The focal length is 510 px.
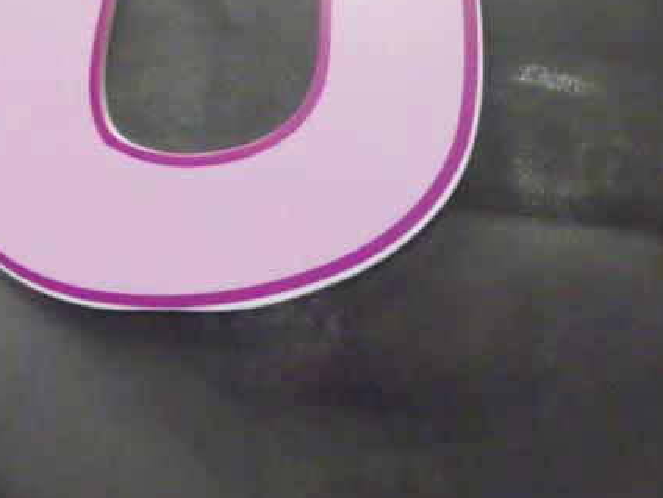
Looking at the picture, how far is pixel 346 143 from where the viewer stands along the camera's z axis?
20.0 centimetres

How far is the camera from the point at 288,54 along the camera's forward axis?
0.202 meters

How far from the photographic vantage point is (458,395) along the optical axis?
0.214 meters

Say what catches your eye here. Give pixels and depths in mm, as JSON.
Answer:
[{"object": "black cloth wall", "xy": [449, 411], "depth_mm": 214}]

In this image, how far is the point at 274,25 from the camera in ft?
0.660

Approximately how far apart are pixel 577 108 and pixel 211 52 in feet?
0.518

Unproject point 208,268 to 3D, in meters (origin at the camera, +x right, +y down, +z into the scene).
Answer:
(-0.051, 0.008, 0.208)

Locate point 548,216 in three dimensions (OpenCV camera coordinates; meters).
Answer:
(0.091, -0.018, 0.205)

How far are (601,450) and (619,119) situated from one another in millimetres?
187

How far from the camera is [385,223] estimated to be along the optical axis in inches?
7.98

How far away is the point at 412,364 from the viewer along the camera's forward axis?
0.697ft

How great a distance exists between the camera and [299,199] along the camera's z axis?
203mm

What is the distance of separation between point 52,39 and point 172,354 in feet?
0.611

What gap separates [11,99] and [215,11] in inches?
4.24

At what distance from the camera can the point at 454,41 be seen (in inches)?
7.61
